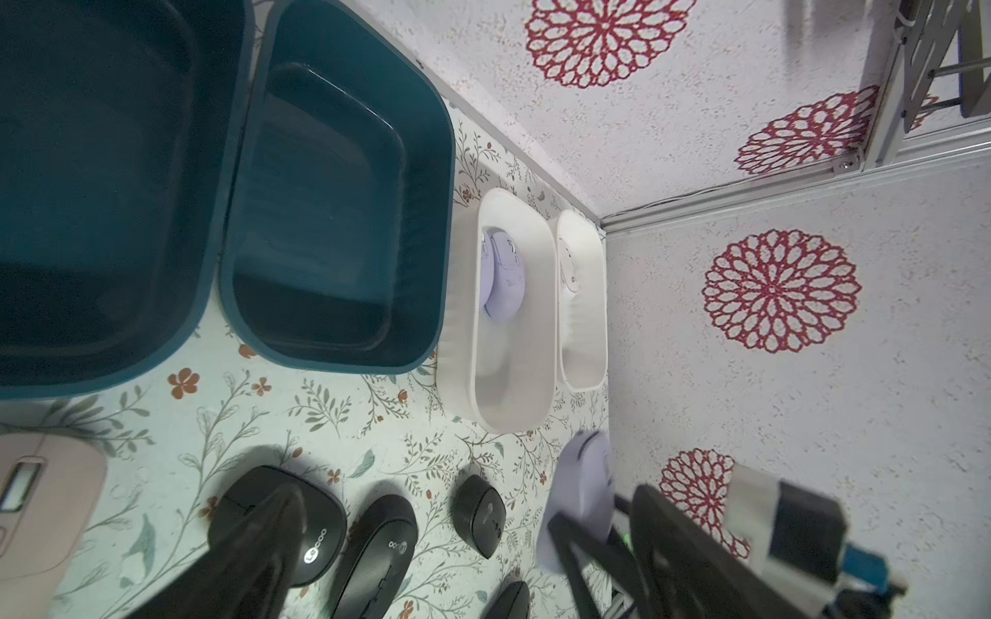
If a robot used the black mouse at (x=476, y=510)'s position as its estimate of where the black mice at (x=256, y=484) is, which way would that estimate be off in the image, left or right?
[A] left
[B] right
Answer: [B]
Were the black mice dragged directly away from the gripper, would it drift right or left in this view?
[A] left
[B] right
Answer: [A]
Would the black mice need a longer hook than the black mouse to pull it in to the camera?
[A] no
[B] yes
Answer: [A]
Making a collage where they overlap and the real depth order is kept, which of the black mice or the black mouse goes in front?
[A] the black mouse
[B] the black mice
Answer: [B]
